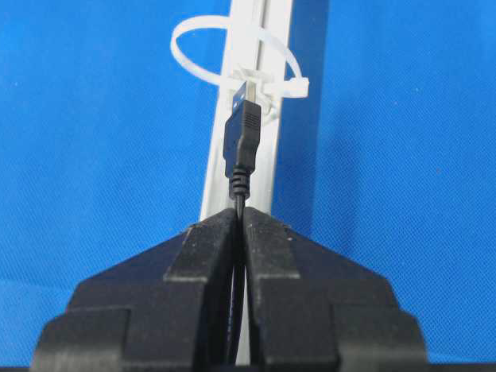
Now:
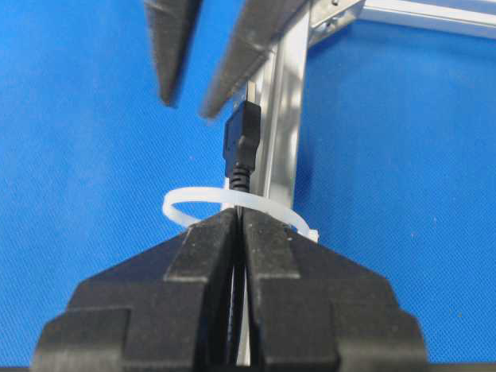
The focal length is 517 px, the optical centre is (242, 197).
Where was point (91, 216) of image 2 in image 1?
[106, 84]
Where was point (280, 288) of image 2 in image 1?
on the gripper
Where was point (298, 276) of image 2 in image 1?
on the gripper
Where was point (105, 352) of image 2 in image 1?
on the gripper
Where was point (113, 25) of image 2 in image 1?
out of view
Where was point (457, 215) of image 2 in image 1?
[435, 85]
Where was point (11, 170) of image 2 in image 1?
[32, 45]
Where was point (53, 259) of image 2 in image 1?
[73, 120]
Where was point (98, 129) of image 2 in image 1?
[109, 10]
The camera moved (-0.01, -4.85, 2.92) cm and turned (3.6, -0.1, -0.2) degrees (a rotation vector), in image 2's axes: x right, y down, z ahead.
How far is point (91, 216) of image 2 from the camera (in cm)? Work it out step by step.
In image 1: (106, 84)
Lens distortion: small
Corrected for the turn = (106, 84) rotated by (-3.6, 0.1, 0.2) degrees = (109, 117)
Shift in y = 117 - 216 = -99 px
Pixels from centre = 117 - 197 = -80 px
Depth = (focal length · move down - pixels from centre · move ahead) / shift = (517 · (-4.85) - (-80) · 2.92) / (-99) = (-2507.45 - (-233.6)) / (-99) = -2273.85 / (-99) = 23.0 cm
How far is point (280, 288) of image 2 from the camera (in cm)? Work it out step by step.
In image 1: it moves with the camera, so can't triangulate
Depth ≈ 9.1 cm
